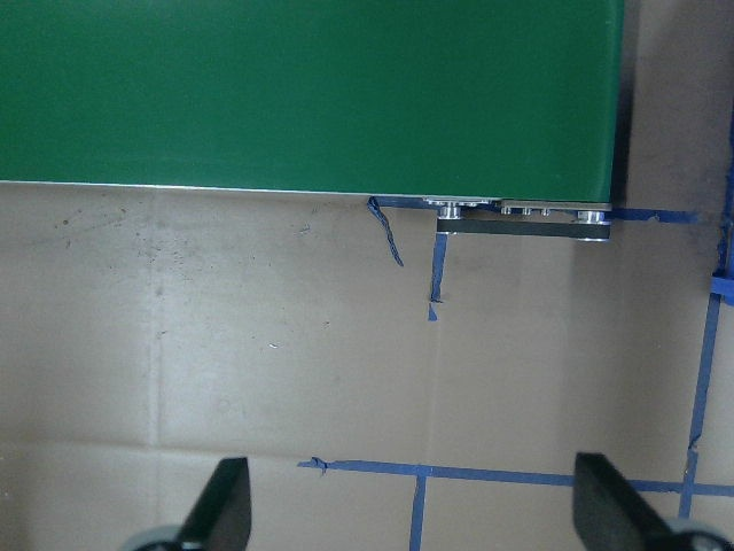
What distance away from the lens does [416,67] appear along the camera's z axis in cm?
37.8

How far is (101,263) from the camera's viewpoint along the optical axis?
470 millimetres

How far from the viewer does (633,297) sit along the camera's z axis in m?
0.46

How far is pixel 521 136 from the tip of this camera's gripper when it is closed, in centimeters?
28.8

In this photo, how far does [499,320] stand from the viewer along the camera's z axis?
0.46m

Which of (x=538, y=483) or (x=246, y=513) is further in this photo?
(x=538, y=483)

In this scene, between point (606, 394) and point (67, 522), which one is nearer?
point (606, 394)

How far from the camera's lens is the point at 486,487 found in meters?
0.48

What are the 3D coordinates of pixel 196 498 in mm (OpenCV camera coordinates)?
(-159, 205, 491)

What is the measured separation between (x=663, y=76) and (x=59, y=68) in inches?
18.56

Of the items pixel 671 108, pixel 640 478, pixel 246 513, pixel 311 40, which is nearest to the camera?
pixel 246 513

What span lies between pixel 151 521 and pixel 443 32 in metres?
0.49

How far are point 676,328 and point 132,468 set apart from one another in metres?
0.50

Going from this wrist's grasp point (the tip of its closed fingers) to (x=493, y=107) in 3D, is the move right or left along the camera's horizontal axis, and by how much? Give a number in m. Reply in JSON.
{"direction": "right", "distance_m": 0.077}

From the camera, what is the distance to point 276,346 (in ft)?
1.55

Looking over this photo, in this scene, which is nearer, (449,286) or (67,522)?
(449,286)

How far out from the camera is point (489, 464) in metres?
0.48

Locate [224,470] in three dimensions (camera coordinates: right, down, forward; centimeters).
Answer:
(-3.7, 5.0, 13.8)

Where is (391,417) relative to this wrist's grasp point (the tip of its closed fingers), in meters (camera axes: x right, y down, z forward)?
(0.008, 0.069, 0.315)

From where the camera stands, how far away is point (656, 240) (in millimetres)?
451

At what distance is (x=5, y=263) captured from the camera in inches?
18.64

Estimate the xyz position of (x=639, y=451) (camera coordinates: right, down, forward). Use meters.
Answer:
(0.239, 0.156, 0.470)

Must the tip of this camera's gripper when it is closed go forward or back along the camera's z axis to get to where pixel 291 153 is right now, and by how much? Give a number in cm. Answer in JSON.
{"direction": "forward", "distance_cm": 22.7}

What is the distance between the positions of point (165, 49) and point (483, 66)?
0.747 feet

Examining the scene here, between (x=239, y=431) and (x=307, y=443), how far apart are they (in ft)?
0.21

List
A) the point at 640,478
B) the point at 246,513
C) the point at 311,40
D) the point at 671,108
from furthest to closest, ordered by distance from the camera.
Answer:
the point at 640,478, the point at 671,108, the point at 311,40, the point at 246,513

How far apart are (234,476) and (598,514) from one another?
3.52 inches
